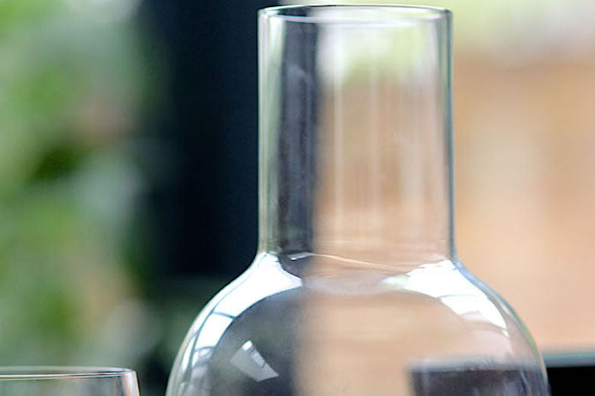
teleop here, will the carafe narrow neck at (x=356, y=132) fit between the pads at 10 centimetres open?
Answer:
yes
